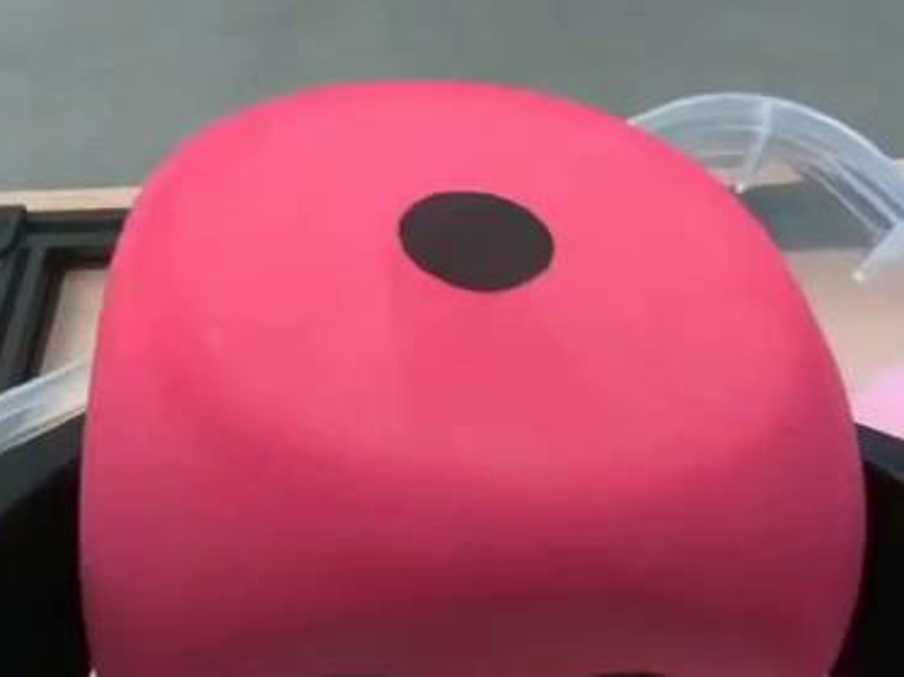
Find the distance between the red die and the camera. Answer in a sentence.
The red die sits 72 millimetres from the camera.
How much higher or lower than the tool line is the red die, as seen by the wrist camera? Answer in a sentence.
In the gripper frame, the vertical correction needed to align with the red die is 21 millimetres up.
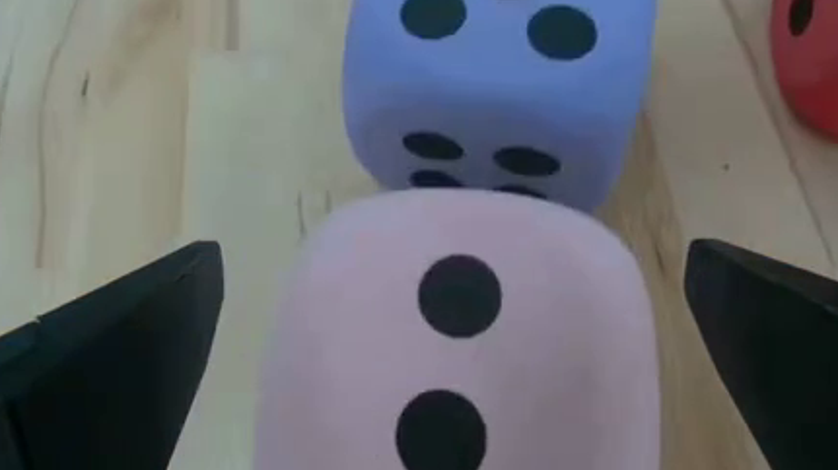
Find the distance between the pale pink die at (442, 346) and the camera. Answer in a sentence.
The pale pink die at (442, 346) sits 126 millimetres from the camera.
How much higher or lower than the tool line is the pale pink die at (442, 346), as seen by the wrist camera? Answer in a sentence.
In the gripper frame, the vertical correction needed to align with the pale pink die at (442, 346) is 23 millimetres down.
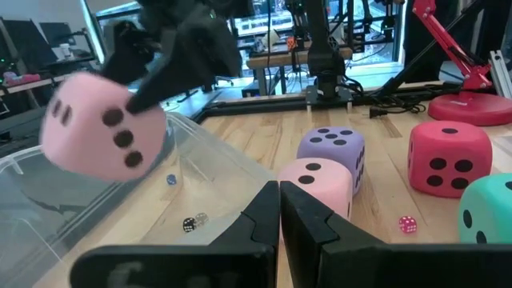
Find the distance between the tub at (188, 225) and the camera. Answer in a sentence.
The tub at (188, 225) sits 351 millimetres from the camera.
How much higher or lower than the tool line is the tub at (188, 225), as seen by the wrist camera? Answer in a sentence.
In the gripper frame, the vertical correction needed to align with the tub at (188, 225) is 165 millimetres down.
